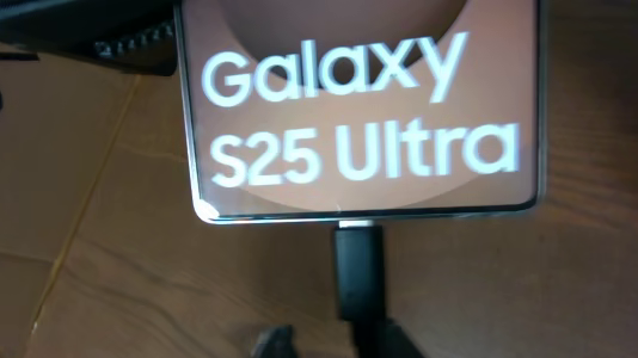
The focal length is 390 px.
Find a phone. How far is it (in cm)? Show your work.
Location: (366, 100)
Edge pixels: (185, 111), (543, 108)
Size in pixels = sqrt((543 - 185)^2 + (111 - 108)^2) = 358 px
True size ≈ 7.5 cm
Distance from the camera = focal length * true size / size in pixels = 390 * 7.5 / 358 = 8.2 cm
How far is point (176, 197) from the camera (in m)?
0.643
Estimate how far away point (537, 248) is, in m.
0.348
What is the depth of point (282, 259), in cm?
49.1
